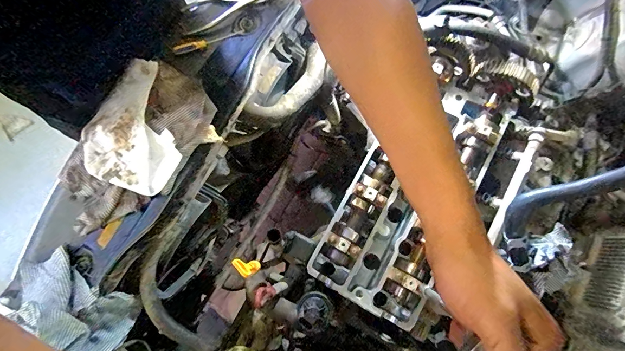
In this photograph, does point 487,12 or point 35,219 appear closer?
point 35,219

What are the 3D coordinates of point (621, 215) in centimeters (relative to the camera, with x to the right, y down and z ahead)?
(59.9, 7.7, 61.4)

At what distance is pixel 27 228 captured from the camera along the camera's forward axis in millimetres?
581

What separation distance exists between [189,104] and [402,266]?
433 mm

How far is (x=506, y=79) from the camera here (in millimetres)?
543

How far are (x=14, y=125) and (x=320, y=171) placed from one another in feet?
2.427

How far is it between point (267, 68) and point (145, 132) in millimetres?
278

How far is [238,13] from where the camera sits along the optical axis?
0.633 metres

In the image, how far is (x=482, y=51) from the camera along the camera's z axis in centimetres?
54.9

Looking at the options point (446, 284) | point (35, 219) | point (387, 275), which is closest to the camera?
point (446, 284)

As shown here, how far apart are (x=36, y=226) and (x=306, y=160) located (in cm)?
69.3

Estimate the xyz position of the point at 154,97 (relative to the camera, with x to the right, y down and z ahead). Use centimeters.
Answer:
(-25.6, -12.8, 55.3)

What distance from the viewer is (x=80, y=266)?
534 millimetres

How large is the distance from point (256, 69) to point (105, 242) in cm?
37.3

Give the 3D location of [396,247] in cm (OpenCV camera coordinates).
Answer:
(14.1, 12.0, 54.5)

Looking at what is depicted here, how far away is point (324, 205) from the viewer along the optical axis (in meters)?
1.078

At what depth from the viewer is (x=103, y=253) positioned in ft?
1.744

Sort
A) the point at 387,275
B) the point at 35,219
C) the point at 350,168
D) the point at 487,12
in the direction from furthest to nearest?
the point at 350,168, the point at 487,12, the point at 35,219, the point at 387,275

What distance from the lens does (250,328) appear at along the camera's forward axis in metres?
0.724

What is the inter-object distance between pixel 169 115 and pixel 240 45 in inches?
7.42

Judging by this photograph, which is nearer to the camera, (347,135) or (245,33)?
(245,33)

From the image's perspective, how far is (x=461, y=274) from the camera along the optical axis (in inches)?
9.04

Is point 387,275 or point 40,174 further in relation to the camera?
point 40,174
